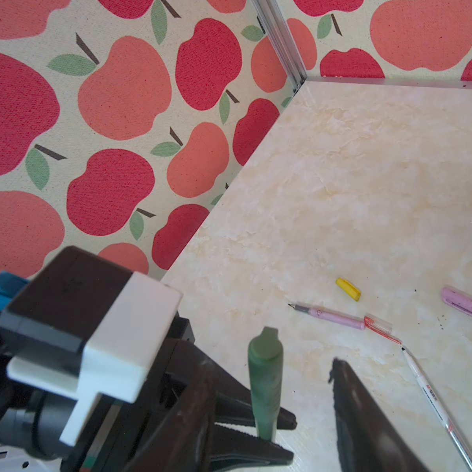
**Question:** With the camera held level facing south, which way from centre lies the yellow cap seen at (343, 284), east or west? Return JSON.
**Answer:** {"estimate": "west"}

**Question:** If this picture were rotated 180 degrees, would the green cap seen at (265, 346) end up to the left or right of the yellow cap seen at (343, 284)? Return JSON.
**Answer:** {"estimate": "right"}

